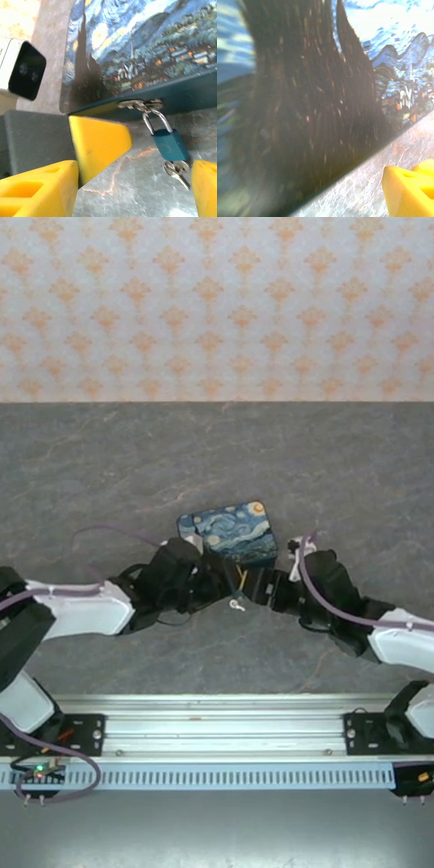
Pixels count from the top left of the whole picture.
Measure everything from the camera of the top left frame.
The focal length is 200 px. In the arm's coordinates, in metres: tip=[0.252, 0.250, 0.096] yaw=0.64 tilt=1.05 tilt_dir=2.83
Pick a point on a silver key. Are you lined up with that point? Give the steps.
Silver key: pixel (175, 169)
Going straight down, the gripper lands at: (148, 168)
Offset right in the picture ≈ -0.032 m (as if seen from straight overhead; perspective puts the point's pixel right of the landing spot)
Offset up in the picture ≈ -0.003 m
Picture right, in the arm's axes = (cos(yaw), sin(yaw)) = (cos(0.64), sin(0.64)) = (0.802, 0.597)
Picture up, in the arm's axes = (-sin(yaw), cos(yaw)) = (-0.597, 0.802)
Move = offset right × picture right + offset up × picture up = -0.032 × (0.802, 0.597) + (-0.003) × (-0.597, 0.802) = (-0.024, -0.022) m
Goal = tip + move = (0.252, 0.250) + (-0.024, -0.022) = (0.228, 0.228) m
Length of the move = √((-0.024)² + (-0.022)²) = 0.033 m
Lined up (within 0.02 m)? 0.033 ≥ 0.02, so no
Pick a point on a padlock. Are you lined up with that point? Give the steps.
Padlock: pixel (170, 145)
Going straight down, the gripper lands at: (148, 168)
Offset right in the picture ≈ -0.019 m (as if seen from straight overhead; perspective puts the point's pixel right of the landing spot)
Offset up in the picture ≈ 0.016 m
Picture right, in the arm's axes = (cos(yaw), sin(yaw)) = (cos(0.64), sin(0.64)) = (0.802, 0.597)
Picture up, in the arm's axes = (-sin(yaw), cos(yaw)) = (-0.597, 0.802)
Move = offset right × picture right + offset up × picture up = -0.019 × (0.802, 0.597) + 0.016 × (-0.597, 0.802) = (-0.025, 0.001) m
Goal = tip + move = (0.252, 0.250) + (-0.025, 0.001) = (0.227, 0.251) m
Length of the move = √((-0.025)² + 0.001²) = 0.025 m
Lined up (within 0.02 m)? 0.025 ≥ 0.02, so no
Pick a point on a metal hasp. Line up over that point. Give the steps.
Metal hasp: pixel (141, 103)
Going straight down, the gripper lands at: (148, 168)
Offset right in the picture ≈ -0.015 m
Offset up in the picture ≈ 0.040 m
Picture right, in the arm's axes = (cos(yaw), sin(yaw)) = (cos(0.64), sin(0.64)) = (0.802, 0.597)
Picture up, in the arm's axes = (-sin(yaw), cos(yaw)) = (-0.597, 0.802)
Move = offset right × picture right + offset up × picture up = -0.015 × (0.802, 0.597) + 0.040 × (-0.597, 0.802) = (-0.036, 0.023) m
Goal = tip + move = (0.252, 0.250) + (-0.036, 0.023) = (0.216, 0.273) m
Length of the move = √((-0.036)² + 0.023²) = 0.043 m
Already lined up (within 0.02 m)? 0.043 ≥ 0.02, so no
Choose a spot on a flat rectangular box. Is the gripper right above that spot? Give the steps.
Flat rectangular box: pixel (173, 42)
Going straight down, the gripper lands at: (148, 168)
Offset right in the picture ≈ 0.021 m
Offset up in the picture ≈ 0.064 m
Picture right, in the arm's axes = (cos(yaw), sin(yaw)) = (cos(0.64), sin(0.64)) = (0.802, 0.597)
Picture up, in the arm's axes = (-sin(yaw), cos(yaw)) = (-0.597, 0.802)
Move = offset right × picture right + offset up × picture up = 0.021 × (0.802, 0.597) + 0.064 × (-0.597, 0.802) = (-0.021, 0.064) m
Goal = tip + move = (0.252, 0.250) + (-0.021, 0.064) = (0.231, 0.314) m
Length of the move = √((-0.021)² + 0.064²) = 0.067 m
Lined up (within 0.02 m)? 0.067 ≥ 0.02, so no
